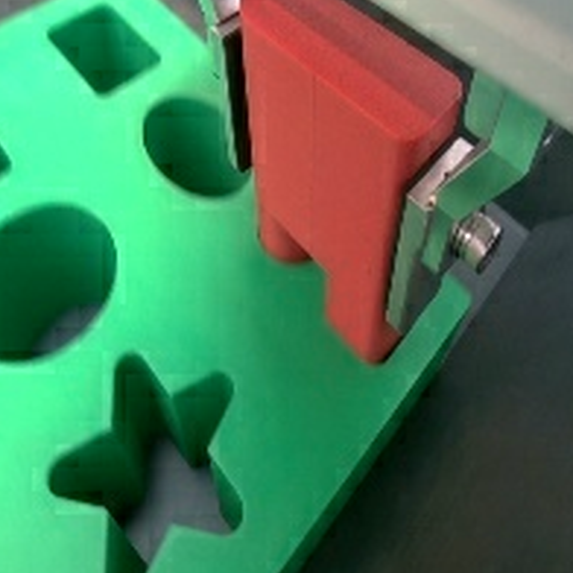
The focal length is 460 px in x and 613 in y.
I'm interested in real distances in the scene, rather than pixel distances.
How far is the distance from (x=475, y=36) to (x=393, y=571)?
11.6cm

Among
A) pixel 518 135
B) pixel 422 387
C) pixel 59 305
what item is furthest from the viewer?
pixel 59 305

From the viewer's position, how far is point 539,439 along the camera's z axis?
0.459 ft

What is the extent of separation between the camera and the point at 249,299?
16.1cm

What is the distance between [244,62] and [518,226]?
0.179m

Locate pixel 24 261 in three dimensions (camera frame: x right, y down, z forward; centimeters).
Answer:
(-10.4, -0.7, 18.5)

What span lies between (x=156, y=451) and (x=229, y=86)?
0.110 meters

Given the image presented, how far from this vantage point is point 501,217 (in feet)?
0.810

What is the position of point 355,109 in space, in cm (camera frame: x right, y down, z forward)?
(1.6, -3.1, 10.8)

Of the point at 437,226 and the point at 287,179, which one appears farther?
the point at 287,179

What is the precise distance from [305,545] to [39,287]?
138mm

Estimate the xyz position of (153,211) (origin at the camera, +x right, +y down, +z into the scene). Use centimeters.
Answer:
(-5.1, -2.1, 17.8)

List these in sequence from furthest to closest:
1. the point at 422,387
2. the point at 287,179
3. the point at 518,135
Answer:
the point at 422,387 → the point at 287,179 → the point at 518,135

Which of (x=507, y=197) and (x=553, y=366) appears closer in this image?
(x=553, y=366)

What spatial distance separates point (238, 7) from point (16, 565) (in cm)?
13.2

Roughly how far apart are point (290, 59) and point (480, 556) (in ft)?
0.372

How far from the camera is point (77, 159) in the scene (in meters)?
0.189

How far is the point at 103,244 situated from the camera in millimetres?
184

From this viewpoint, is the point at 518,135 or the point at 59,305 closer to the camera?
the point at 518,135

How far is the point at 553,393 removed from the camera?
0.149m

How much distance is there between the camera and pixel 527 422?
0.484 feet

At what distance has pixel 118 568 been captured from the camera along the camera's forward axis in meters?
0.131

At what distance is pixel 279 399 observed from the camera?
0.145 meters
